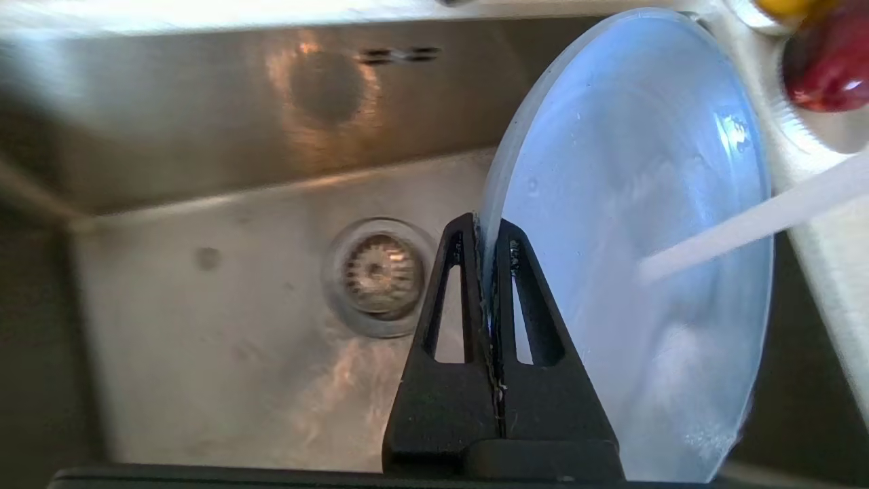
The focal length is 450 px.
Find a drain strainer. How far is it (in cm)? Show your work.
Pixel: (381, 253)
Opposite edges: (360, 333), (390, 218)
Apparent size = sqrt((390 - 360)**2 + (333 - 218)**2) = 119 px
Real size ~ 11.2 cm
Depth = focal length * real size / apparent size = 450 * 11.2 / 119 = 42.4 cm
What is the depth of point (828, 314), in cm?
31.5
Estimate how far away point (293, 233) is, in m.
0.398
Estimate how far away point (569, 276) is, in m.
0.176
